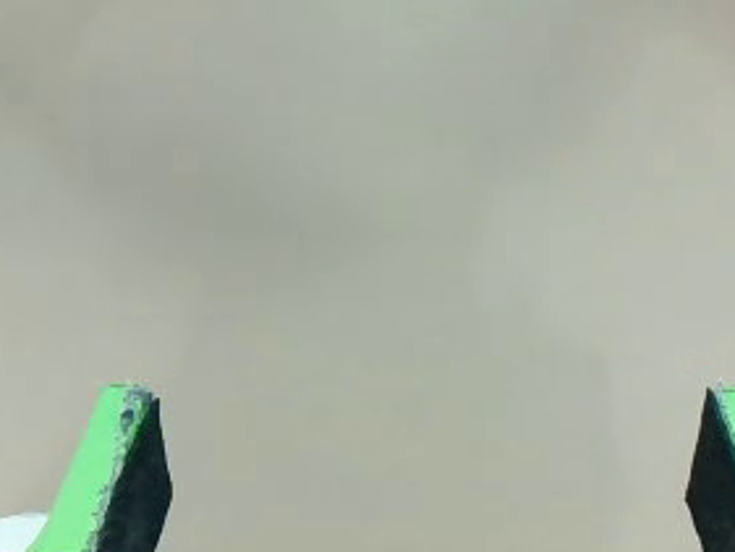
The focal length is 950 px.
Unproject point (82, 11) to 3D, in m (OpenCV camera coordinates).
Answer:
(-0.143, -0.131, 0.447)

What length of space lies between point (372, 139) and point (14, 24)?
19.0 centimetres

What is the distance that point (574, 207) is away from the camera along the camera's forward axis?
0.408 metres

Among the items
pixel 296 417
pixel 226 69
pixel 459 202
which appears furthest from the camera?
pixel 226 69

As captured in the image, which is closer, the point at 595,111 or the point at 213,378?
the point at 213,378

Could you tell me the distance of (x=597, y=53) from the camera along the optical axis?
46.8 cm

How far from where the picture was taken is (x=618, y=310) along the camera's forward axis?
0.381 m

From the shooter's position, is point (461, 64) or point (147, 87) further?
point (461, 64)

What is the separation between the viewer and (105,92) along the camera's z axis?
1.366ft

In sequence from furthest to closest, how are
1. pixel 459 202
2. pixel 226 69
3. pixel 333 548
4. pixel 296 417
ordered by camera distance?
pixel 226 69, pixel 459 202, pixel 296 417, pixel 333 548

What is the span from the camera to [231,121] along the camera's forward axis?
1.360ft

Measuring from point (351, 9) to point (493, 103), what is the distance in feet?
0.295

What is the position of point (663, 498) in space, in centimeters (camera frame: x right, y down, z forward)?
(11.0, 8.3, 33.5)

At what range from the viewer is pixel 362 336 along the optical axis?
36.0 cm

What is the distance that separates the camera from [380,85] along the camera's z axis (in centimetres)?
43.7

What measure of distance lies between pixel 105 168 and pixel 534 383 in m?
0.199

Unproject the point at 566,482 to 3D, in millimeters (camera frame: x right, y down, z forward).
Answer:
(72, 76, 335)

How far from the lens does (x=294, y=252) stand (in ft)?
1.243

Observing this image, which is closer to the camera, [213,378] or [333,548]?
[333,548]

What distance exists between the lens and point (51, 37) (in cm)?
43.4

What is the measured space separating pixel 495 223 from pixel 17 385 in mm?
205

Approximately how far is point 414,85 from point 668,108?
0.129 metres

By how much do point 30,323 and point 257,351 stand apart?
0.292ft
